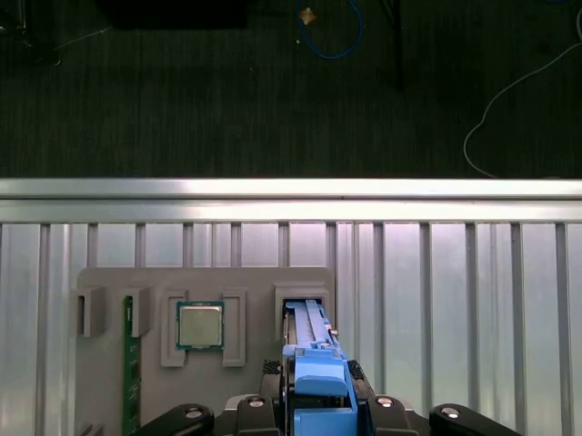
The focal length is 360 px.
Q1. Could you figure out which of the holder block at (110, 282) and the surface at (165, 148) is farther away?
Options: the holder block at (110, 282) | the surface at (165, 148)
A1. the surface at (165, 148)

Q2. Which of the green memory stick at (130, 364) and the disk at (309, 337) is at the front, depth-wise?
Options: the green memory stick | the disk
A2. the disk

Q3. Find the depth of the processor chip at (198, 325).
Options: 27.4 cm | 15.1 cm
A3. 27.4 cm

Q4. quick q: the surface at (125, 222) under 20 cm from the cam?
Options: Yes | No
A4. No

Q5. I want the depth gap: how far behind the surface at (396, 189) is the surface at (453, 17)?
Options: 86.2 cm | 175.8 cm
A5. 86.2 cm

